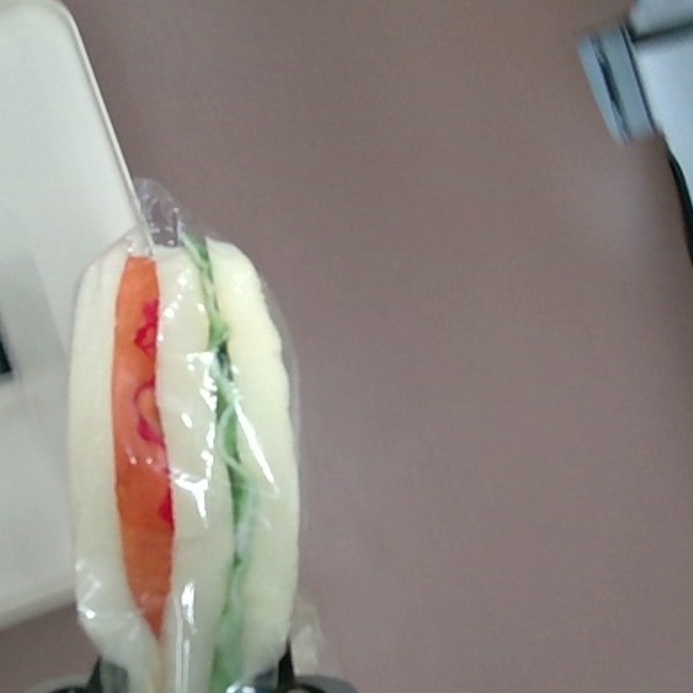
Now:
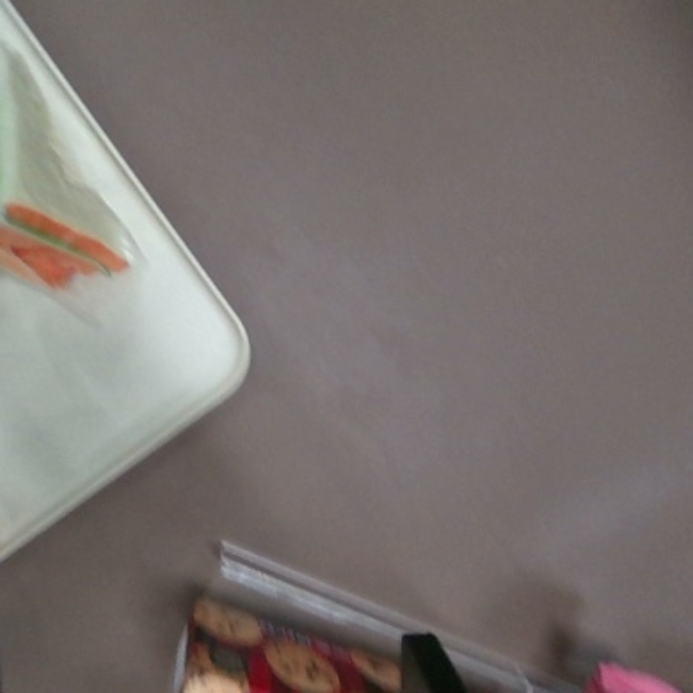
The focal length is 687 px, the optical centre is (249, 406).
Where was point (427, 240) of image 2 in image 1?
[428, 459]
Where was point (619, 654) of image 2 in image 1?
out of view
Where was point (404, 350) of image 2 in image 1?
[381, 554]
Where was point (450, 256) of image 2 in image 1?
[445, 479]
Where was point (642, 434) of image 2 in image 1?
out of view
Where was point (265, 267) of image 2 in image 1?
hidden
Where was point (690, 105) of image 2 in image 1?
[684, 408]
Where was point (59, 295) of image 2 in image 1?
hidden
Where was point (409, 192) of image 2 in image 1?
[423, 411]
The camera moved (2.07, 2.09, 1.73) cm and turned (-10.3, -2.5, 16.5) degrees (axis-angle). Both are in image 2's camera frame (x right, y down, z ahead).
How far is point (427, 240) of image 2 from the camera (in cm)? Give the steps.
Match in image 1: (428, 459)
Lens distortion: small
Without the rotation = (428, 459) rotated by (10.3, 2.5, -16.5) degrees = (452, 278)
Disparity in y = 278 − 240 = 38 px
Pixels from centre = 278 − 406 = -128 px
Depth = (focal length × move down − pixels from centre × move ahead) / disparity = (687 × 2.09 − (-128) × 1.73) / 38 = (1435.83 − (-221.44)) / 38 = 1657.27 / 38 = 43.6 cm
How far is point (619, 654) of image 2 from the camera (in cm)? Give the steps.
Match in image 1: out of view, so can't triangulate
Depth by eye ≈ 48.7 cm
